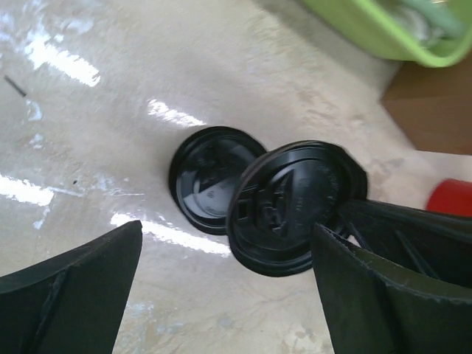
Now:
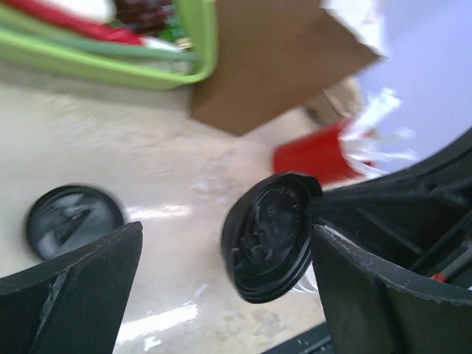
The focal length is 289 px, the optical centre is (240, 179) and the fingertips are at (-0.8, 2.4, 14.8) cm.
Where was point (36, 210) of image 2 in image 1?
[190, 142]
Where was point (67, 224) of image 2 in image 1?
[213, 172]
